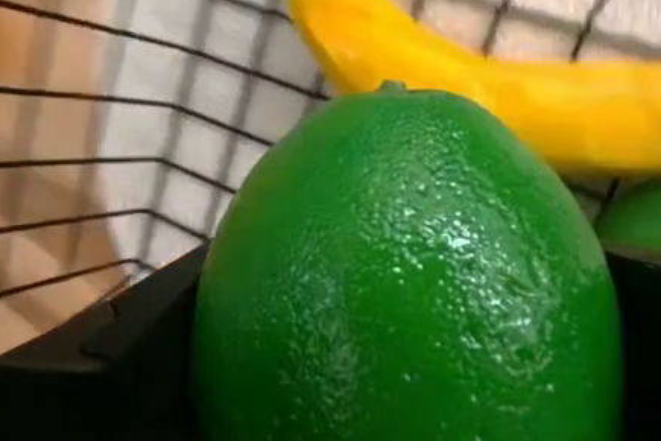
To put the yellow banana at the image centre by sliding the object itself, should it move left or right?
Left.
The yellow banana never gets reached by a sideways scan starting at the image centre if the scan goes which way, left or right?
Left.
